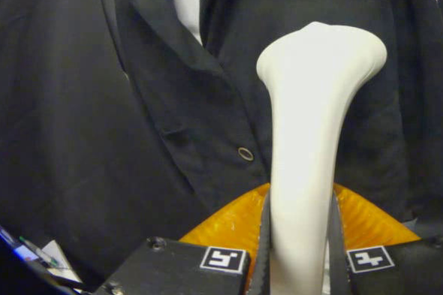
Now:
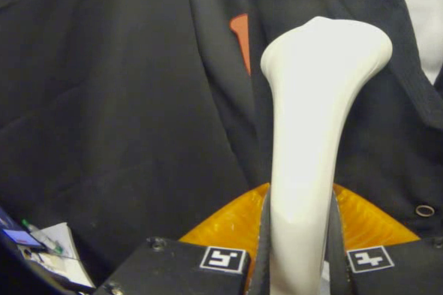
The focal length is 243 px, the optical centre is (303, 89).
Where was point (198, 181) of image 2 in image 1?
[145, 184]
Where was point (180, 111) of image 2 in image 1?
[115, 121]
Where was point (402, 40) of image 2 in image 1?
[166, 25]
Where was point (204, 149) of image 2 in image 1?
[142, 152]
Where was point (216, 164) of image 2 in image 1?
[156, 166]
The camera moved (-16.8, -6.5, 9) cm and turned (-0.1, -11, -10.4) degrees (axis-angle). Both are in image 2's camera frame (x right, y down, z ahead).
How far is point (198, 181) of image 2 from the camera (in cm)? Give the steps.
Match in image 1: (145, 184)
Lens distortion: too large to triangulate
Estimated depth ~ 81.3 cm
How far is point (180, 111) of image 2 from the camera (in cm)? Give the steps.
Match in image 1: (115, 121)
Lens distortion: too large to triangulate
Estimated depth ~ 74.5 cm
